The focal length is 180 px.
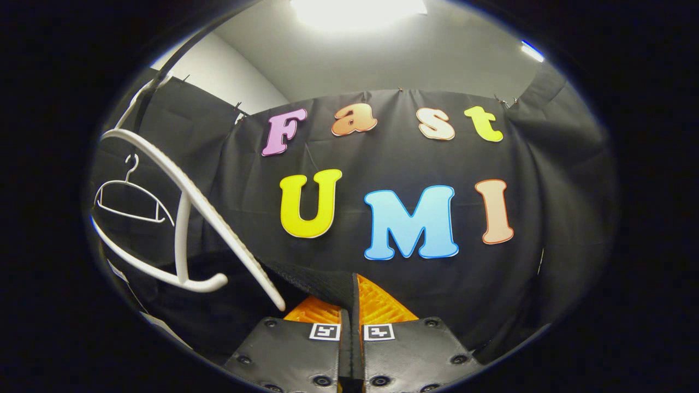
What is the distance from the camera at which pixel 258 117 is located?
36.39 inches

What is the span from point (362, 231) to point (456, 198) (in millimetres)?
387

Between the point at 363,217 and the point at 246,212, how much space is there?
1.900 feet

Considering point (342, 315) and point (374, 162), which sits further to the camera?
point (374, 162)

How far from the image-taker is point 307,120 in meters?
0.87

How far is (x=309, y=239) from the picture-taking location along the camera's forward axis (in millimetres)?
655

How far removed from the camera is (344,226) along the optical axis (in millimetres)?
642

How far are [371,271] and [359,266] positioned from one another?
0.05 meters

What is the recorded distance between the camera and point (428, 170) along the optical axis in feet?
2.11

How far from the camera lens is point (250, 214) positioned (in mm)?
749

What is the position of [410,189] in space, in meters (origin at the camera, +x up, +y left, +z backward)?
(0.048, -0.227, -0.634)

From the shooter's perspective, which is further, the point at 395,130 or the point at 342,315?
the point at 395,130

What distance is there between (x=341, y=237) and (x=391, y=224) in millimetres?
190

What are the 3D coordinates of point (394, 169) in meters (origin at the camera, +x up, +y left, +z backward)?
(0.143, -0.174, -0.674)

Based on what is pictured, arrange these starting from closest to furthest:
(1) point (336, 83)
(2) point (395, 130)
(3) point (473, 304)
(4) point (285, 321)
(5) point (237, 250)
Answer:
1. (4) point (285, 321)
2. (5) point (237, 250)
3. (3) point (473, 304)
4. (2) point (395, 130)
5. (1) point (336, 83)

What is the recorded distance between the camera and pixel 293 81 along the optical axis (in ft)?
6.14

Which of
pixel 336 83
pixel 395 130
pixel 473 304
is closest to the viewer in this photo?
pixel 473 304

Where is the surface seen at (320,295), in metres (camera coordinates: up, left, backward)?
(-0.067, 0.019, -0.093)

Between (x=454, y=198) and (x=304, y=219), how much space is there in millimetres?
596

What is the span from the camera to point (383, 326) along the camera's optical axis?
0.06 meters

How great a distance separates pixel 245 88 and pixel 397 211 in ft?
7.87

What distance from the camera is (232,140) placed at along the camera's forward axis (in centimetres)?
89.4
